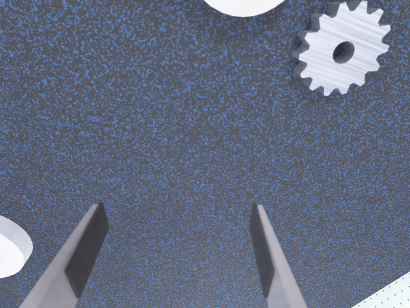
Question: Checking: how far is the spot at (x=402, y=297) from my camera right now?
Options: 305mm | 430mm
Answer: 430mm

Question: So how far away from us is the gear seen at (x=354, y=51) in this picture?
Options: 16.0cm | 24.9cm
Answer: 16.0cm

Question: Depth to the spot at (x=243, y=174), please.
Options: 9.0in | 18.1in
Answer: 9.0in

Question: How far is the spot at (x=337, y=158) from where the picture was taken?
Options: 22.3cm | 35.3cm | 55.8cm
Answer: 22.3cm

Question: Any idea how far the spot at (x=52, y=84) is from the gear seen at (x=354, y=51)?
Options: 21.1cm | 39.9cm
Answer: 21.1cm

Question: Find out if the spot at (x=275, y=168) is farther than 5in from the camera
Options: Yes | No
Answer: Yes

